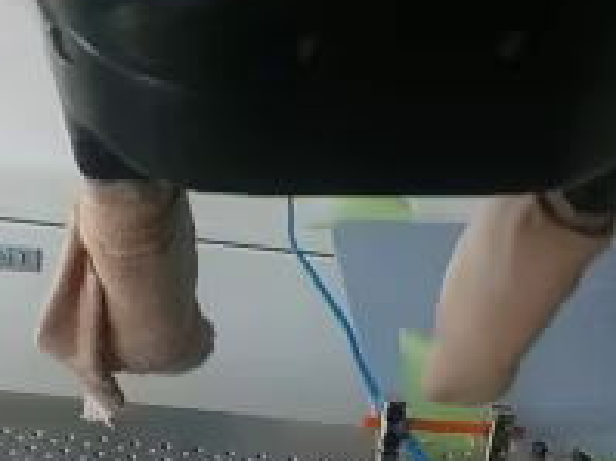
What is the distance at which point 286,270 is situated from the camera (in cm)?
106.3

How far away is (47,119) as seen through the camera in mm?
1267

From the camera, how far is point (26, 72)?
4.124 ft

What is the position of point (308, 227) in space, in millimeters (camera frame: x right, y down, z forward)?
(0, -4, 1135)

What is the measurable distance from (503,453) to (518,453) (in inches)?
17.15

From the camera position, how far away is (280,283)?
1.06m

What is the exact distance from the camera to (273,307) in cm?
106.3

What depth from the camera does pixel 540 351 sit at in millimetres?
854

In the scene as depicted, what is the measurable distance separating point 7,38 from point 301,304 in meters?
0.55

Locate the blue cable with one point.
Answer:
[326,292]

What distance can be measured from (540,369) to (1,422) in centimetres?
46.5

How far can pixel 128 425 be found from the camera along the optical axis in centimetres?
60.0

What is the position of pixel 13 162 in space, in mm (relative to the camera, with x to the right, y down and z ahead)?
(-399, -92, 1270)

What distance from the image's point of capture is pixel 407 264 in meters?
1.01
